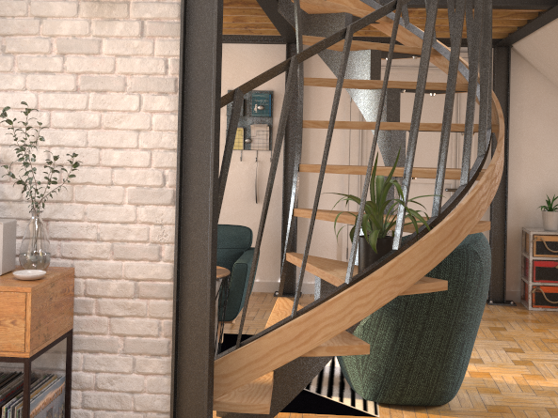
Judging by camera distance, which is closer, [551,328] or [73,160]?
[73,160]

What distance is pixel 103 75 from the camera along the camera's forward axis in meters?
3.17

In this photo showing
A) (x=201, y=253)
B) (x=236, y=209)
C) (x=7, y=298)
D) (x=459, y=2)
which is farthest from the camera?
(x=236, y=209)

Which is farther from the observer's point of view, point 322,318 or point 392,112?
point 392,112

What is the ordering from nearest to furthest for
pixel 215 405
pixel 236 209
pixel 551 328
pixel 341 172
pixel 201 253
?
pixel 201 253 < pixel 215 405 < pixel 341 172 < pixel 551 328 < pixel 236 209

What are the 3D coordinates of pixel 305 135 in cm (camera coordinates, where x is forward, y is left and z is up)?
(784, -25, 69)

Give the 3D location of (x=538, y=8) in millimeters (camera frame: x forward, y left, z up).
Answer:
(5367, -1710, 1316)

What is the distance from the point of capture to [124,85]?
3.17 meters

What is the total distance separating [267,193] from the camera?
3321mm

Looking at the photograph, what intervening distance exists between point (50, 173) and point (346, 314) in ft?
4.19

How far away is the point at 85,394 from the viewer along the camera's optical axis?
10.8 feet

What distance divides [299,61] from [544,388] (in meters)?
2.91

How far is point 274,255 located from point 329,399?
10.6 ft

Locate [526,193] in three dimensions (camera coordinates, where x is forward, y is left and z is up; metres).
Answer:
(7.71, -2.29, 0.15)

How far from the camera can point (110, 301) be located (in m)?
3.24

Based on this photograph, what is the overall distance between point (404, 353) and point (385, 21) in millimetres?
2017

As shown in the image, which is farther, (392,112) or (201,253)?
(392,112)

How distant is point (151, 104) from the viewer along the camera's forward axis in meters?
3.17

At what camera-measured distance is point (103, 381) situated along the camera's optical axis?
10.7 feet

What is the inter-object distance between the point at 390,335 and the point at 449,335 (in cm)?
31

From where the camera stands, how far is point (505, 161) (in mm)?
7615

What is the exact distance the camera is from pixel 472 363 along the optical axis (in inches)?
223

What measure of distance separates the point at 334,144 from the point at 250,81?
458cm
